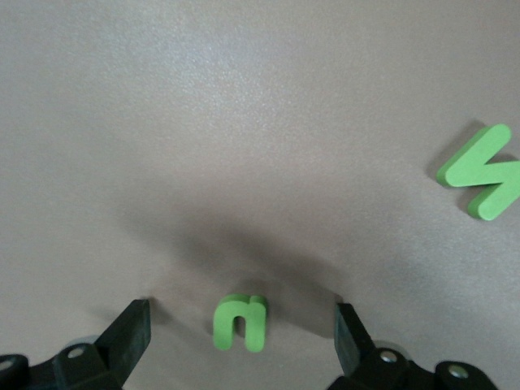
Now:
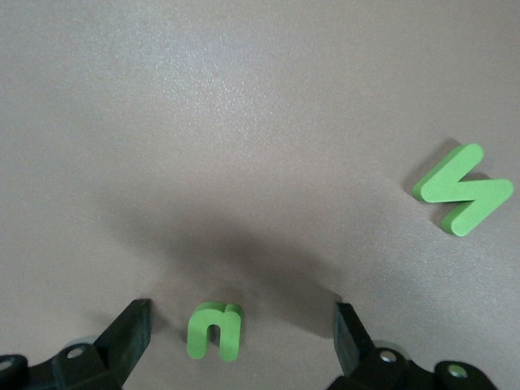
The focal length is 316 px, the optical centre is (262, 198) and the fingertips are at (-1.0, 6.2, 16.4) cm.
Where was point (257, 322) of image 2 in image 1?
[281, 313]
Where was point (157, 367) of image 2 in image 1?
[182, 360]
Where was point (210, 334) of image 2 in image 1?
[235, 325]
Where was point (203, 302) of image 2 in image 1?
[227, 295]
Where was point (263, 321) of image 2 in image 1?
[288, 312]
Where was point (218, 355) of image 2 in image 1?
[244, 346]
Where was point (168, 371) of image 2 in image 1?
[195, 363]
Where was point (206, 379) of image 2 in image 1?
[234, 370]
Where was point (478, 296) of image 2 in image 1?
[508, 281]
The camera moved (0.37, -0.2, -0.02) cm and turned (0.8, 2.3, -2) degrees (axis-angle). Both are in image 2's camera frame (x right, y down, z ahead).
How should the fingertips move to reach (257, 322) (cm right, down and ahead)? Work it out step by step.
In image 1: (281, 313)
Lens distortion: small
With the camera's turn undone = (281, 313) rotated by (-0.8, -2.3, 2) degrees = (264, 318)
Parallax in x = 264 − 257 = 7 px, too small to triangulate
Depth ≈ 14.7 cm
Right of the camera = (x − centre x) × depth / focal length = (257 − 262) × 14.7 / 316 = -0.2 cm
Down from the camera = (y − centre y) × depth / focal length = (322 − 198) × 14.7 / 316 = 5.8 cm
From the fingertips = (right, down, depth) − fingertips = (-0.2, 5.8, 14.7) − (-1.0, 6.2, 16.4) = (0.8, -0.4, -1.7) cm
Between the fingers? yes
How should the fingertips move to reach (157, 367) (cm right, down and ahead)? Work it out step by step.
In image 1: (182, 360)
Lens distortion: small
With the camera's turn undone = (182, 360) rotated by (-0.8, -2.3, 2) degrees = (162, 364)
Parallax in x = 162 − 157 = 5 px, too small to triangulate
Depth ≈ 14.9 cm
Right of the camera = (x − centre x) × depth / focal length = (157 − 262) × 14.9 / 316 = -5.0 cm
Down from the camera = (y − centre y) × depth / focal length = (367 − 198) × 14.9 / 316 = 8.0 cm
From the fingertips = (right, down, depth) − fingertips = (-5.0, 8.0, 14.9) − (-1.0, 6.2, 16.4) = (-4.0, 1.8, -1.5) cm
Between the fingers? maybe
